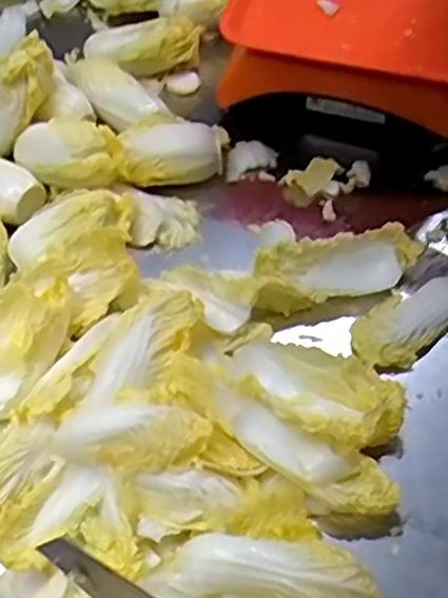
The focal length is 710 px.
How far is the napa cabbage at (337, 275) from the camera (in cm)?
60.9
